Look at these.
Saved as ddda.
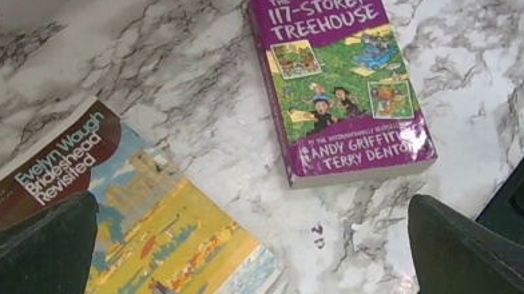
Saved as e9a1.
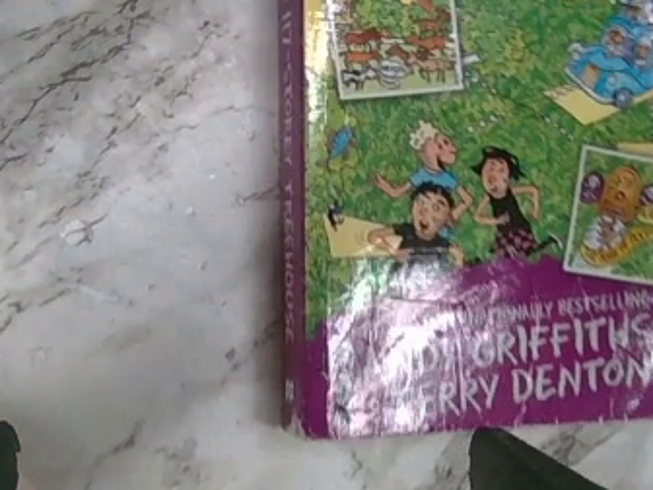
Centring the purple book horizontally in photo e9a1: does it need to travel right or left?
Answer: Left.
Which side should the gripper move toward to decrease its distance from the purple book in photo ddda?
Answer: Right.
